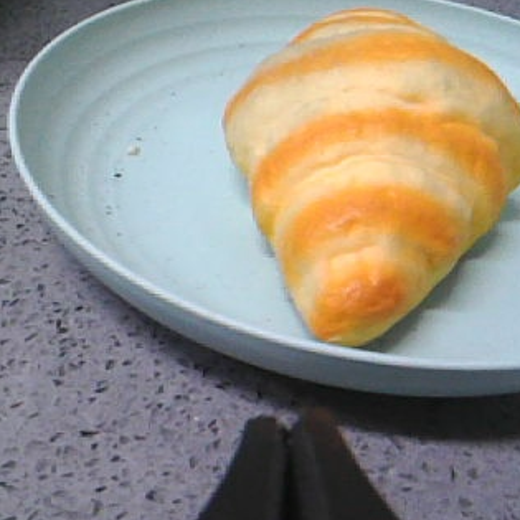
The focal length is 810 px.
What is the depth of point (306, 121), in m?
0.200
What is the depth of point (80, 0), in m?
0.343
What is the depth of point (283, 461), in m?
0.098
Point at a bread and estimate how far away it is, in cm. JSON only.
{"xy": [380, 159], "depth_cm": 19.0}
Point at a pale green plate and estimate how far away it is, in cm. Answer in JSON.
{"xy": [142, 193], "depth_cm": 23.1}
